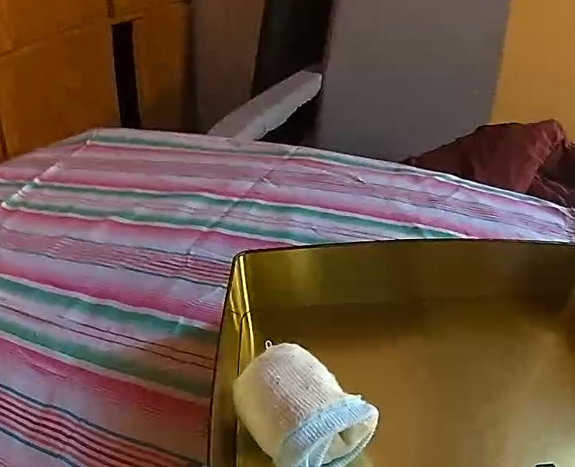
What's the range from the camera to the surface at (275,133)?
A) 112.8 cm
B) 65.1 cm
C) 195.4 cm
A)
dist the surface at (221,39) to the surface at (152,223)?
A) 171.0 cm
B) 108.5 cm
B)
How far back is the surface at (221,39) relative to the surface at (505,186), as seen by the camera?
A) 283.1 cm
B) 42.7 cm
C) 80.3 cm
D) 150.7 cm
C)
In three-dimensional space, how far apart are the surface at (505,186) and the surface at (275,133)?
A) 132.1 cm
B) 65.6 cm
B)
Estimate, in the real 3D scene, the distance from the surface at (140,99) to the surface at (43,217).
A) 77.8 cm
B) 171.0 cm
A)
